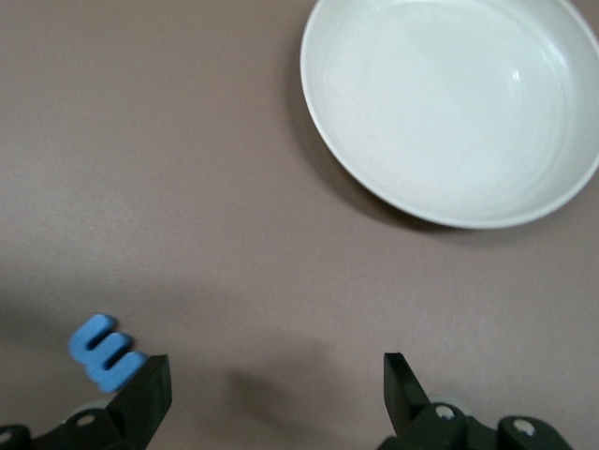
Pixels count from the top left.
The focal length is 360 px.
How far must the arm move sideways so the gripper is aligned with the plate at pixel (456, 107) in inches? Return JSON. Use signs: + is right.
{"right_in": 4.6}
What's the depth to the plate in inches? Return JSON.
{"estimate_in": 9.6}
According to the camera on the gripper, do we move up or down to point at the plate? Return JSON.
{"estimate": "up"}
